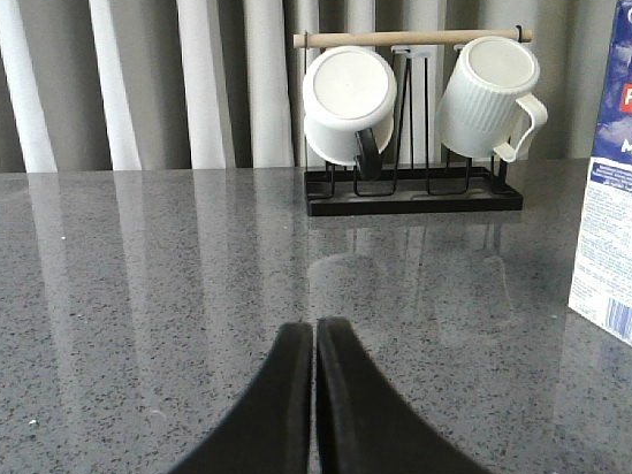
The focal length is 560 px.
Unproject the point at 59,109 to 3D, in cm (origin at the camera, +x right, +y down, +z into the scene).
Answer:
(-33.9, -16.9, 75.3)

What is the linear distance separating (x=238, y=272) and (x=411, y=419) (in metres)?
0.390

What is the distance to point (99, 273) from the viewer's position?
0.463 metres

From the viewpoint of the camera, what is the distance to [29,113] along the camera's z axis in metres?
0.739

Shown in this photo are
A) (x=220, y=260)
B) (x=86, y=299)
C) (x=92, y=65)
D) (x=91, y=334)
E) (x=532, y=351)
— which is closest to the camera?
(x=532, y=351)

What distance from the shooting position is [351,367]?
0.092 metres

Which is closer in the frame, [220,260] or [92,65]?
[220,260]

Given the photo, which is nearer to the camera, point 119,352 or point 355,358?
point 355,358

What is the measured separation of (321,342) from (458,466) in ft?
0.129

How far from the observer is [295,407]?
82mm

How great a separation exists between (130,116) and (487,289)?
0.527m

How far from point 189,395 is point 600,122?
293 millimetres

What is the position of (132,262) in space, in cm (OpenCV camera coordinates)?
(-15.4, 2.2, 48.1)

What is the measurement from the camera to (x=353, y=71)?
1.676ft

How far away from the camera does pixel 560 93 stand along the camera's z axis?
31.29 inches

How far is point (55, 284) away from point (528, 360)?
34.7 centimetres

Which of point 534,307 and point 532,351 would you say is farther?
point 534,307

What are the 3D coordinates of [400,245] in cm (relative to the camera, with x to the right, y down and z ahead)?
(7.5, 0.8, 50.4)

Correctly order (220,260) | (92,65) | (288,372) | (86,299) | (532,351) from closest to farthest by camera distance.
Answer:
(288,372) → (532,351) → (86,299) → (220,260) → (92,65)

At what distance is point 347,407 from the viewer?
0.262 ft

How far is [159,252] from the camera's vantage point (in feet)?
1.644

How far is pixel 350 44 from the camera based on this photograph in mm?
576

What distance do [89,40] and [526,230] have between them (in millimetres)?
601
